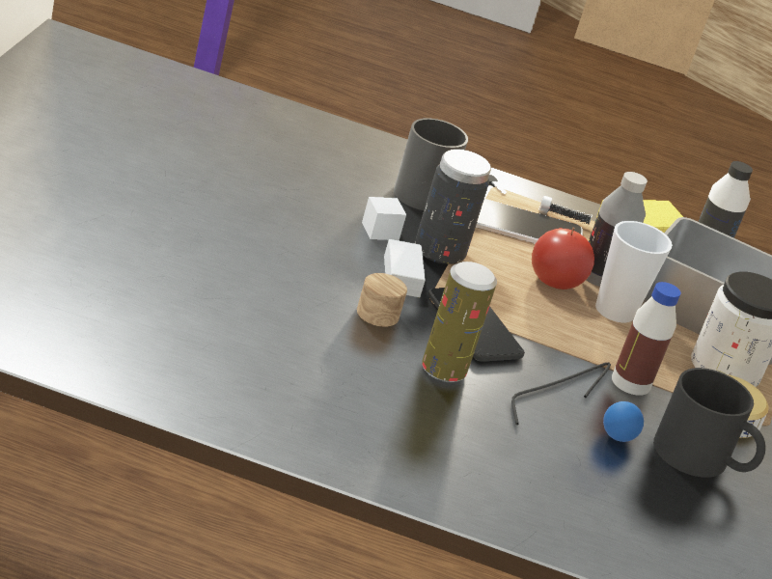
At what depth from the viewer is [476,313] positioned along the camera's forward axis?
1.790m

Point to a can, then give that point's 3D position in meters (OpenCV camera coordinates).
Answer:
(458,321), at (0.080, 0.035, 1.795)

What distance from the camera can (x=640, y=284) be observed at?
78.95 inches

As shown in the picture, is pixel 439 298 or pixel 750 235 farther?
pixel 750 235

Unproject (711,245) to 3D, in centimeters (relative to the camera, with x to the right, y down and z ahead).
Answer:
(42.7, -5.8, 214.7)

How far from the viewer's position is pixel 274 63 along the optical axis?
432.3cm

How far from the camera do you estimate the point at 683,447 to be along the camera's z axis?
5.889 feet

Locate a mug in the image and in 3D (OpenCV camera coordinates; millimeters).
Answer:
(703,429), at (345, 152, 1776)

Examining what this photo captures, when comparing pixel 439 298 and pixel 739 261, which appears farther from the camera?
pixel 739 261

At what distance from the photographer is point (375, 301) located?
1.888 m

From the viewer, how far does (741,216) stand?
2.210 m

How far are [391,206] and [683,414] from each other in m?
0.490

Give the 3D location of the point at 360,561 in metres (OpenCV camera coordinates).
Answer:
(-0.043, 0.460, 2.770)

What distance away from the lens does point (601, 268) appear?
209.2 cm

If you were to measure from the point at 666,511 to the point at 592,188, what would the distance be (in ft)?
8.125

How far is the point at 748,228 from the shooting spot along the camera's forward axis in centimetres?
418.3

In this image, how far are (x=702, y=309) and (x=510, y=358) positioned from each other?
0.959ft

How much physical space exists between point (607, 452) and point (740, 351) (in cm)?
24.3

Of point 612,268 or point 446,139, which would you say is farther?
point 446,139
